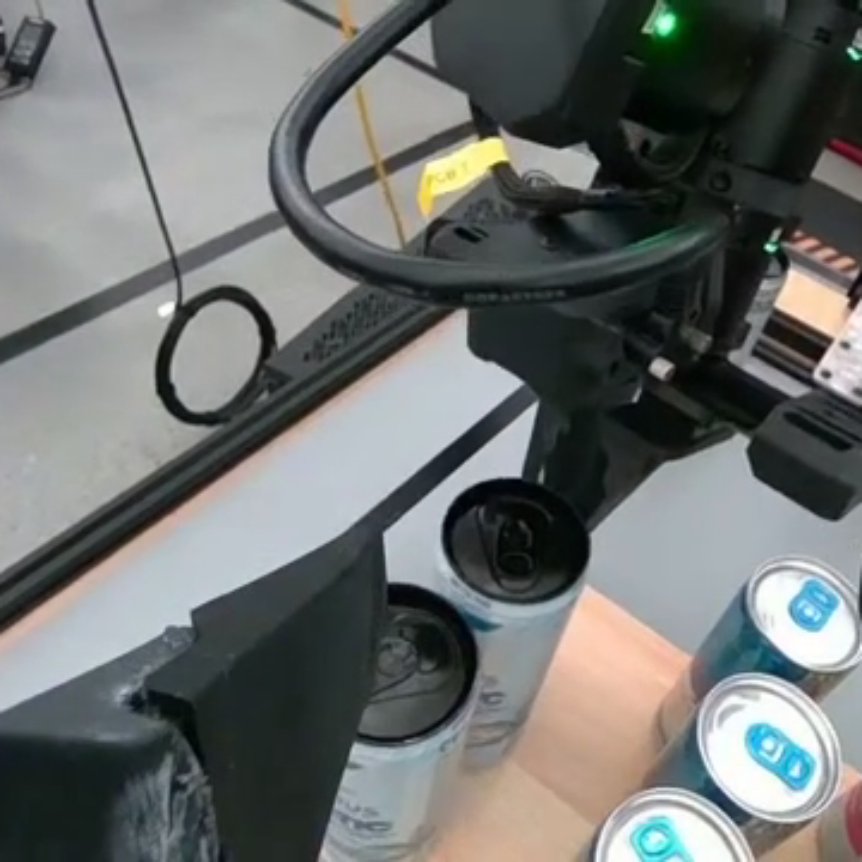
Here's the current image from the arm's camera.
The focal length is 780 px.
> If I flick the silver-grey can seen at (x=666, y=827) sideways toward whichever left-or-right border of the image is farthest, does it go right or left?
left
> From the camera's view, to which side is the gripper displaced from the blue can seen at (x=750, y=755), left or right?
left
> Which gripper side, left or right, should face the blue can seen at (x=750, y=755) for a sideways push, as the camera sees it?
right
